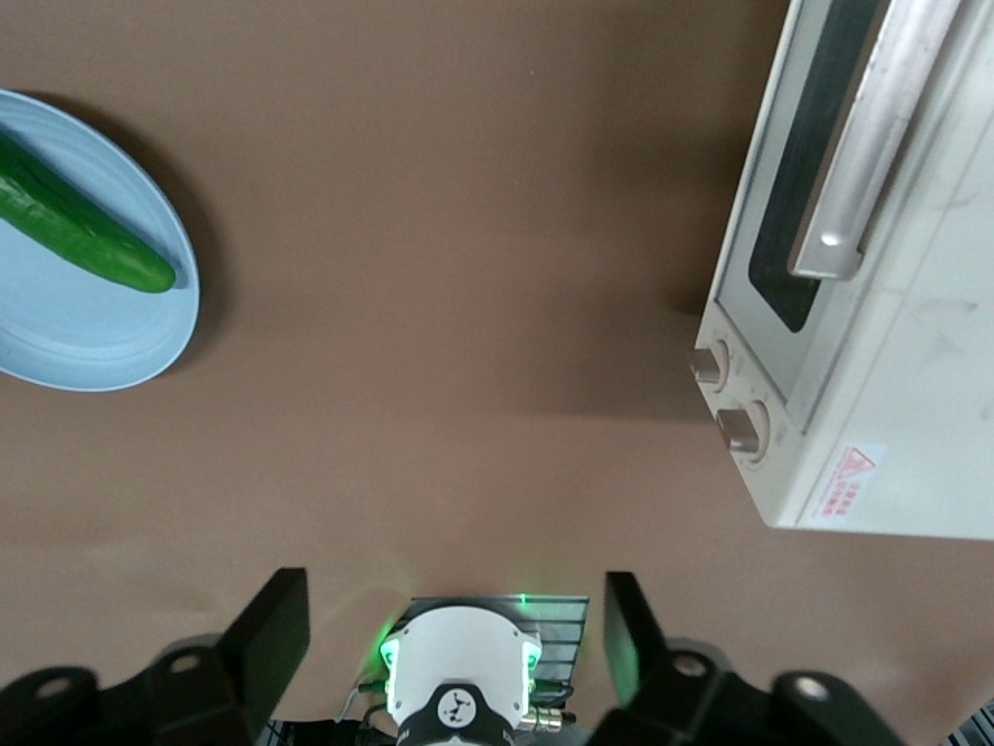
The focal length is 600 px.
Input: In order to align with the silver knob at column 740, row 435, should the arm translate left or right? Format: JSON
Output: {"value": "right"}
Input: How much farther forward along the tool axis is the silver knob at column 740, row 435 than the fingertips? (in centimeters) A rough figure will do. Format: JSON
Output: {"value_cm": 19}
